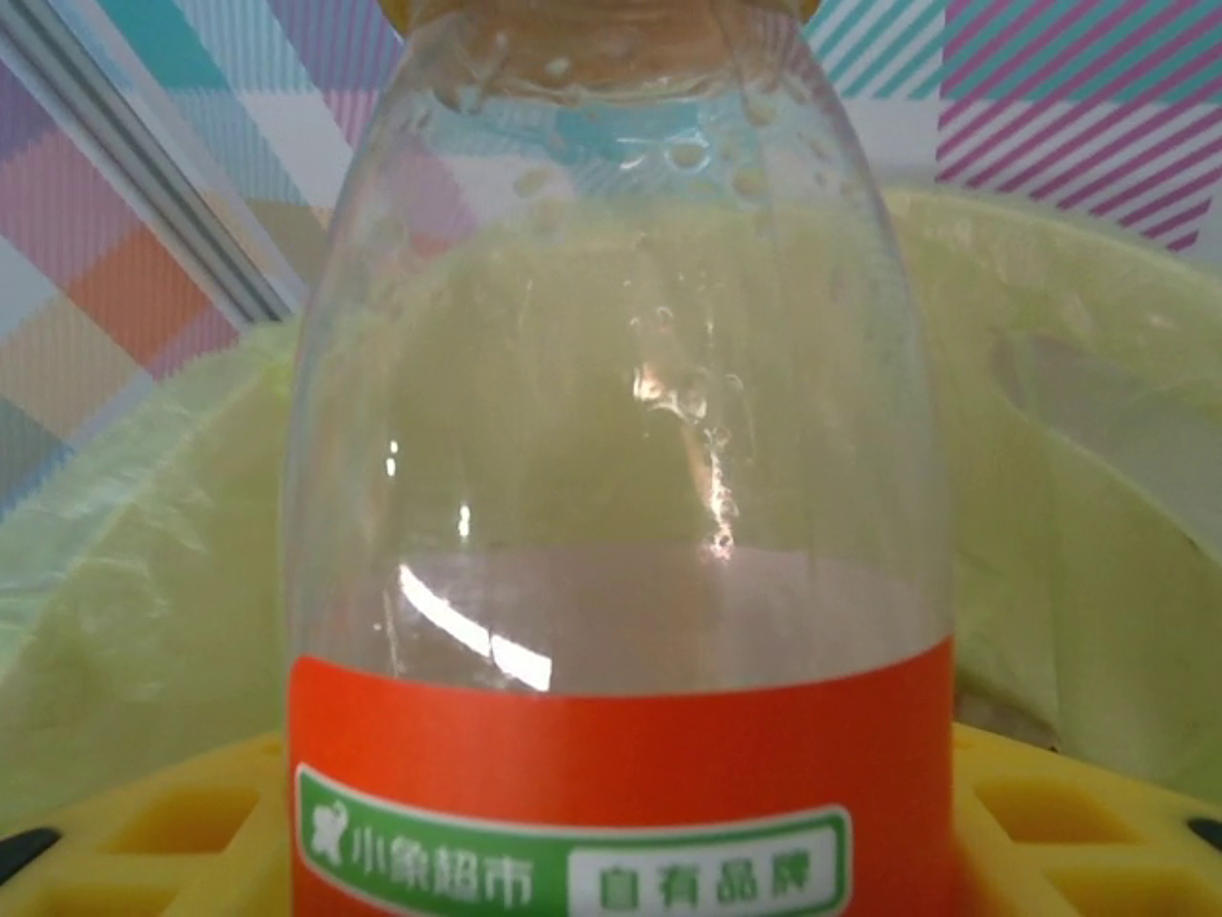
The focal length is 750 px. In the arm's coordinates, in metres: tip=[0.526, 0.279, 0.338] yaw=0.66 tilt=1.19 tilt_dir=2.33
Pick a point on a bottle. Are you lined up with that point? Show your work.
Bottle: at (621, 478)
Where the gripper would land if lowered vertically: (614, 744)
Offset right in the picture ~ 0.011 m
Offset up in the picture ~ 0.007 m
Picture right, in the arm's axes = (cos(yaw), sin(yaw)) = (cos(0.66), sin(0.66)) = (0.790, 0.613)
Picture up, in the arm's axes = (-sin(yaw), cos(yaw)) = (-0.613, 0.790)
Move = offset right * picture right + offset up * picture up = 0.011 * (0.790, 0.613) + 0.007 * (-0.613, 0.790) = (0.004, 0.012) m
Target = tip + move = (0.526, 0.279) + (0.004, 0.012) = (0.530, 0.291) m
Length of the move = sqrt(0.004**2 + 0.012**2) = 0.013 m
Lined up (within 0.02 m)? 0.013 < 0.02, so yes
